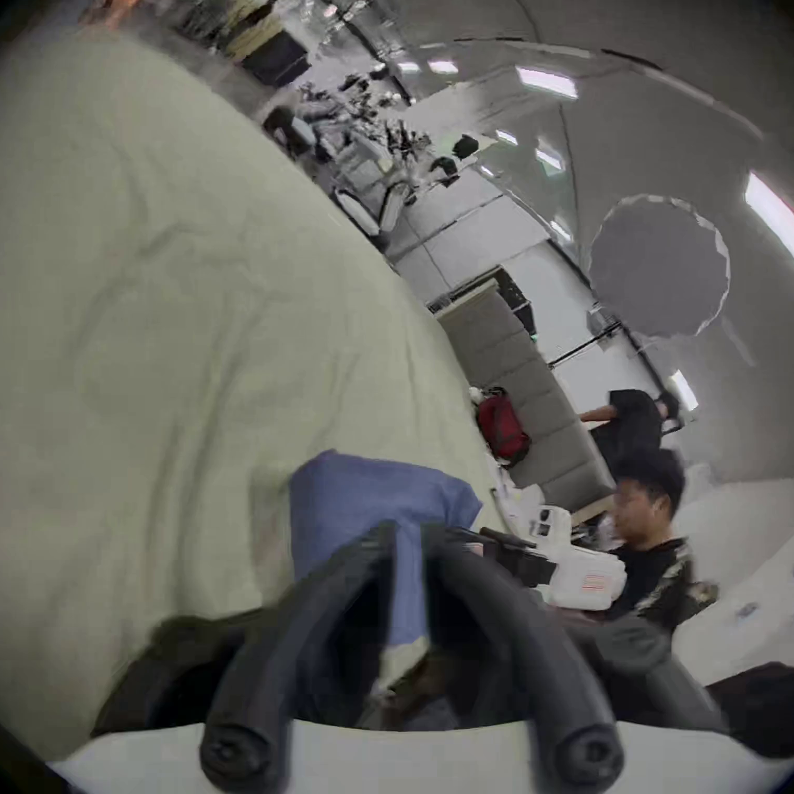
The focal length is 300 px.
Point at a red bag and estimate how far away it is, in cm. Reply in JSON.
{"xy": [500, 427], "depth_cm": 103.0}
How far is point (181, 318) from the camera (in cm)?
16.7
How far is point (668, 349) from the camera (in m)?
4.836
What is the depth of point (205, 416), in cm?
15.7
